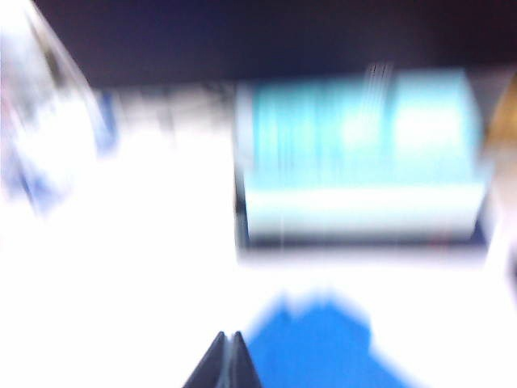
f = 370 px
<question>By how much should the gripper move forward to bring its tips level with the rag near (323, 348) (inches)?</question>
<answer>7.2 in forward.</answer>
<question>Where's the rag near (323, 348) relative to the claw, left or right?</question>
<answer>Easy: right.</answer>
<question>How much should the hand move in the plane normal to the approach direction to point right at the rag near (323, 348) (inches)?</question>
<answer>The gripper should go 2.7 in right and 10.2 in down.</answer>
